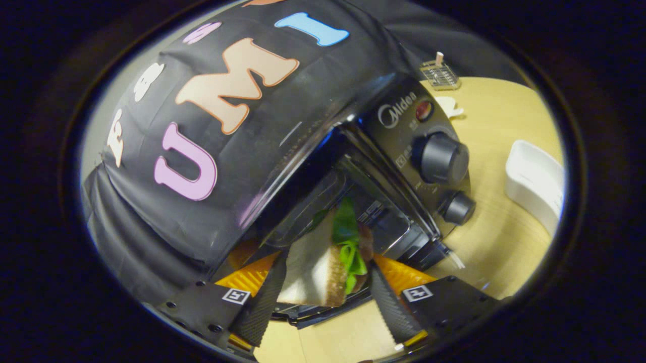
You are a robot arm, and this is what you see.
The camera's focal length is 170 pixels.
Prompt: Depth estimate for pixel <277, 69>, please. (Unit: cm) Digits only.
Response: 37.4

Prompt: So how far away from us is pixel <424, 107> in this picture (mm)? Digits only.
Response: 67

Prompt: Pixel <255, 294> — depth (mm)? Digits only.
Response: 68

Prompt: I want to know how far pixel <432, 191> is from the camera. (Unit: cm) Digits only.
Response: 9.2

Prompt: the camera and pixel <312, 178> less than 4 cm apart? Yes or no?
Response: no

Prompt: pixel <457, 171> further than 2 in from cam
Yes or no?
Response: yes

